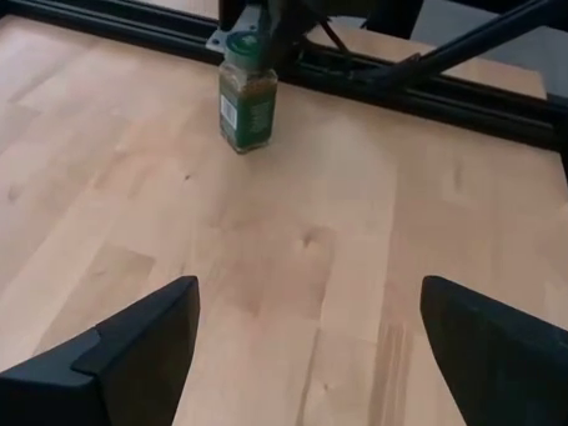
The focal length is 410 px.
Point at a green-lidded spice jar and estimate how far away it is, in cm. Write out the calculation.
Pixel: (249, 85)
Edges: (249, 31), (249, 150)
Span in pixels = 150 - 31 = 119 px
Real span ~ 11.1 cm
Distance from the camera = focal length * real span / span in pixels = 410 * 11.1 / 119 = 38.2 cm
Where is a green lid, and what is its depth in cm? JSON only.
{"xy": [244, 43], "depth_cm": 34.9}
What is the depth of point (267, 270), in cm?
33.8
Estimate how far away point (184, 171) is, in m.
0.396
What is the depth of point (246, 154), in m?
0.419
